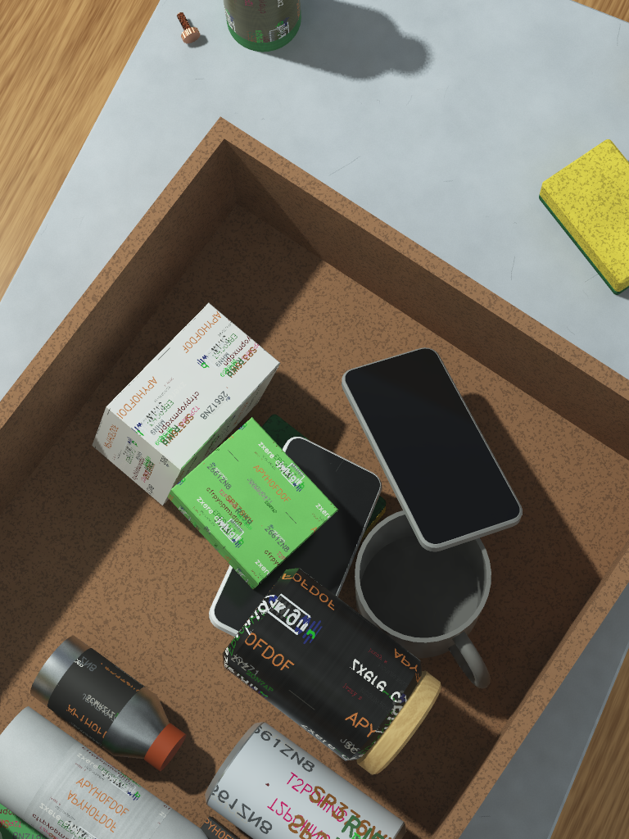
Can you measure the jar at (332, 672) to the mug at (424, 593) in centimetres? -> 17.8
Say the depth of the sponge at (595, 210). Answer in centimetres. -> 120.4
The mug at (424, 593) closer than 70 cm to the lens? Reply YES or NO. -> NO
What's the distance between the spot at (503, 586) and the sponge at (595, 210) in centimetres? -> 28.2
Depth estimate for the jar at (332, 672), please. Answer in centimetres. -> 99.5
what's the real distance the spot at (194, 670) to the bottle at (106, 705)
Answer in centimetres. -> 7.7
